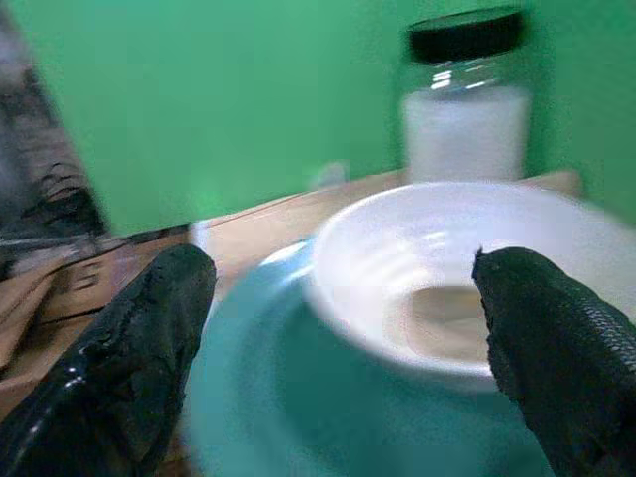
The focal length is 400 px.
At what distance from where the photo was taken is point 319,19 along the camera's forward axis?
1.180ft

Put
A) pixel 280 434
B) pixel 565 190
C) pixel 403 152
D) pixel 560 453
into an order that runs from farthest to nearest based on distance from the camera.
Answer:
pixel 403 152 > pixel 565 190 > pixel 280 434 > pixel 560 453

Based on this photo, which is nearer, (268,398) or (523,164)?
(268,398)

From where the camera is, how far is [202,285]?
92 millimetres

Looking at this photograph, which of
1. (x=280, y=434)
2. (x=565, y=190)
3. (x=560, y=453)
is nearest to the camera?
(x=560, y=453)

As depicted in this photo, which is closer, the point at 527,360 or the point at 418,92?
the point at 527,360

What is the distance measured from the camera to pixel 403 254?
0.252 metres

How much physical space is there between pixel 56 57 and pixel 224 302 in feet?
0.920

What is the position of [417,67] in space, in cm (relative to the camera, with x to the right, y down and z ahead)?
(7.9, -13.3, 32.0)

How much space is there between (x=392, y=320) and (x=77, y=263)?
2.389ft

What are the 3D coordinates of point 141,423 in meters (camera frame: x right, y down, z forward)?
(-0.029, 0.031, 0.066)

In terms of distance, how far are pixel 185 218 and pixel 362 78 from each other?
0.753 ft

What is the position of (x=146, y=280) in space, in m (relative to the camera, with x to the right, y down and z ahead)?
(-0.032, 0.009, 0.076)

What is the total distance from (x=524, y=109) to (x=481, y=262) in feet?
0.923

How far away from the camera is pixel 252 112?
0.389 m

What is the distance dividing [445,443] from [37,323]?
69.2cm

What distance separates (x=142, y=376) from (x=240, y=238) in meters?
0.310

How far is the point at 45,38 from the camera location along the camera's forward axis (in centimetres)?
34.7

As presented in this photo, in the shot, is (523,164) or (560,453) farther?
(523,164)

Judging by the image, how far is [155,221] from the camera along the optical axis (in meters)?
0.430

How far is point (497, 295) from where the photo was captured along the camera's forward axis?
0.290ft

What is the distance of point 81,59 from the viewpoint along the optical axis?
1.167 ft

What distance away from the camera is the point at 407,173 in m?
0.395
